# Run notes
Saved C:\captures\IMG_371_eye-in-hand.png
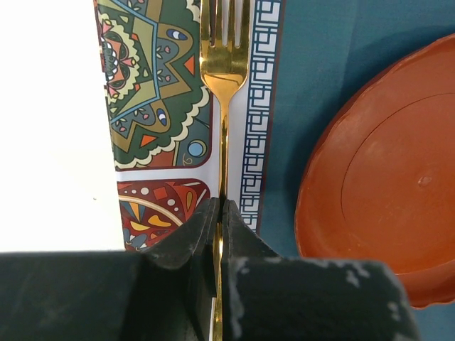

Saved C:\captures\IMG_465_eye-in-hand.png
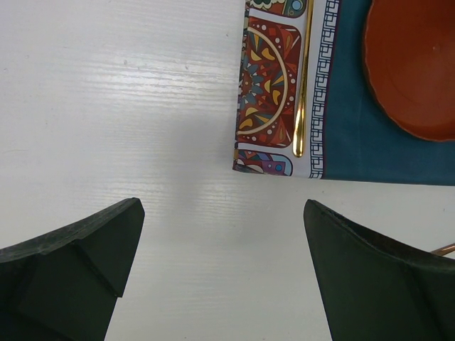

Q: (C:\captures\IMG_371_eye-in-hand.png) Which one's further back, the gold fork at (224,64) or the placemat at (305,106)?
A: The placemat.
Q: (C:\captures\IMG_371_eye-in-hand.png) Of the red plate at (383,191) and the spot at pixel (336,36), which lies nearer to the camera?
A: The spot at pixel (336,36).
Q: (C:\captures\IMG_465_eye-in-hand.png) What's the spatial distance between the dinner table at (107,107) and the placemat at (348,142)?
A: Approximately 8.9 in.
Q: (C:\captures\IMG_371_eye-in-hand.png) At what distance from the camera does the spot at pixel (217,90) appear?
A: Approximately 5.2 in.
